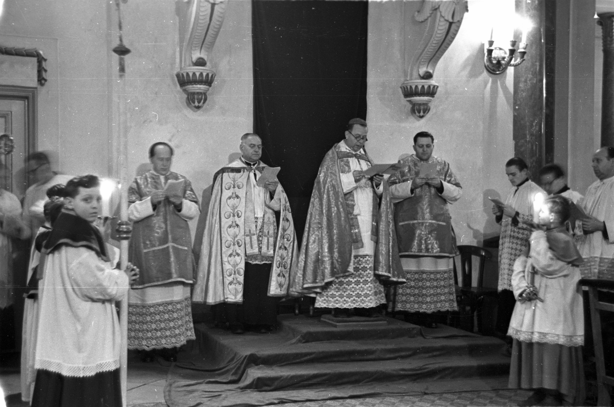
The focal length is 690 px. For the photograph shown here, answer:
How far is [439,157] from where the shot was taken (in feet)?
20.7

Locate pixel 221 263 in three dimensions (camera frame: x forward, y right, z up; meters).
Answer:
(5.91, -0.73, -0.51)

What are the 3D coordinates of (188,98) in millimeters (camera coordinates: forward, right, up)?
(5938, -1013, 897)

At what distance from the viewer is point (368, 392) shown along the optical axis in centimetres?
479

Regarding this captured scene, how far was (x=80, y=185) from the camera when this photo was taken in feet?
12.0

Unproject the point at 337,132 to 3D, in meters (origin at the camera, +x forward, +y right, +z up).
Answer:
(6.22, 0.27, 0.64)

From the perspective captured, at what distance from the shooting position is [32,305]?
4.43 metres

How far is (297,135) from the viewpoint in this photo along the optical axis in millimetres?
6125

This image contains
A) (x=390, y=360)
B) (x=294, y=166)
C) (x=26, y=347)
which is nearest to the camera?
(x=26, y=347)

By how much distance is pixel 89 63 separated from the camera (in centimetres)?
487

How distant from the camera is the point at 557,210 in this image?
4320 millimetres

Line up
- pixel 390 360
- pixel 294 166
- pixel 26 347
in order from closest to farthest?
pixel 26 347 → pixel 390 360 → pixel 294 166

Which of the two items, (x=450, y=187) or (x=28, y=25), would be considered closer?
(x=28, y=25)

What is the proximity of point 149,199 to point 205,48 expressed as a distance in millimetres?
1314

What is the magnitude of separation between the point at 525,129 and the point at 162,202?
3027mm

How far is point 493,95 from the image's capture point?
5.84m

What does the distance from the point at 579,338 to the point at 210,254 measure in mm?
3047

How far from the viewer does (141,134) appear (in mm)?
5754

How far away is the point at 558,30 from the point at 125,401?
13.9ft

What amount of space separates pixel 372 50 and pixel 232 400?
11.0ft

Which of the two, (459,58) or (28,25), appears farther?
(459,58)

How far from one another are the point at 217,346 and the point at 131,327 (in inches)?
27.7

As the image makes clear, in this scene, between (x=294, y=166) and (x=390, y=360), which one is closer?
(x=390, y=360)
